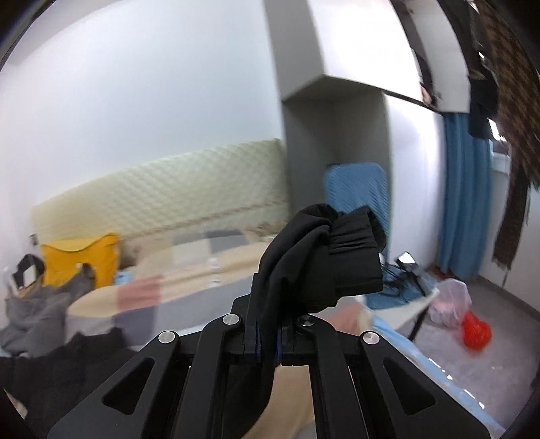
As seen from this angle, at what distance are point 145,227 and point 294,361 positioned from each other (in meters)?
1.098

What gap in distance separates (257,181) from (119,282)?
867mm

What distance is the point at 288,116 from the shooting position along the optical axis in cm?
103.4

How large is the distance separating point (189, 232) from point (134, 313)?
54.3 cm

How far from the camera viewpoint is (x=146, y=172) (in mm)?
902

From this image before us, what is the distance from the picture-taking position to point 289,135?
1070mm

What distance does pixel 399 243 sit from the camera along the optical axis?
0.952 m

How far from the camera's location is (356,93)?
0.813 metres

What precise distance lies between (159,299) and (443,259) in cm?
170.0

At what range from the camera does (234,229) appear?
3.388 ft

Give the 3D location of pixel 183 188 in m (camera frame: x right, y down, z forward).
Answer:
(-0.424, -0.181, 0.970)

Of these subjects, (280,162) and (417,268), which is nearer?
(417,268)

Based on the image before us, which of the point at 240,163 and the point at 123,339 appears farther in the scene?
the point at 240,163

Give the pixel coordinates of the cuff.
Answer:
(341, 257)

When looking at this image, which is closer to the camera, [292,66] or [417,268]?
[417,268]

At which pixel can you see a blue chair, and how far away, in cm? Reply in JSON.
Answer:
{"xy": [357, 189], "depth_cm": 79.7}

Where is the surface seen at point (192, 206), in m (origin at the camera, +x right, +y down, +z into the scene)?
(-0.384, -0.094, 0.999)

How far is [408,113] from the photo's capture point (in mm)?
760

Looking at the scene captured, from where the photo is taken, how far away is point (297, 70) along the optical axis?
750 mm
